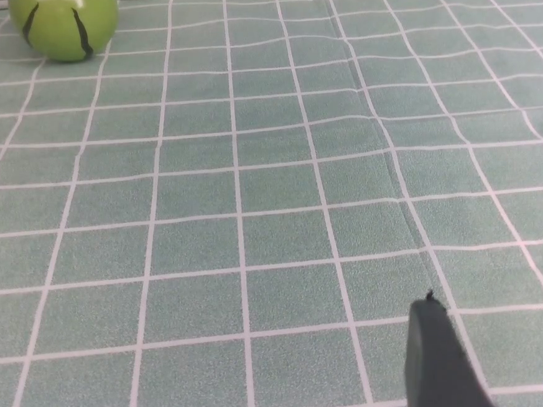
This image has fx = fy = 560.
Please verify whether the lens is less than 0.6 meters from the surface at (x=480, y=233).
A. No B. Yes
B
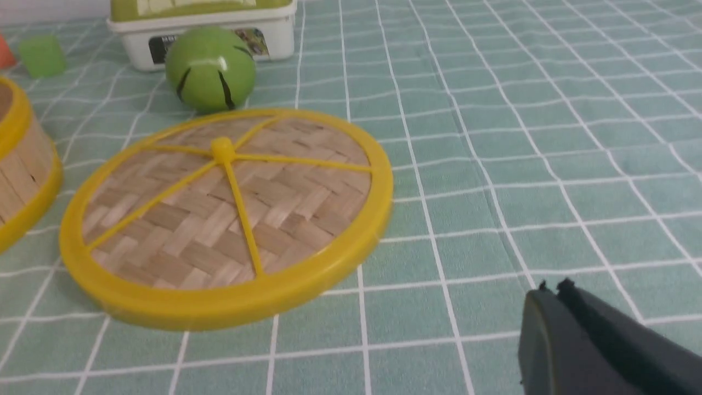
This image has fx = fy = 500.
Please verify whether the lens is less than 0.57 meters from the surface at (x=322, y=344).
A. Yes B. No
A
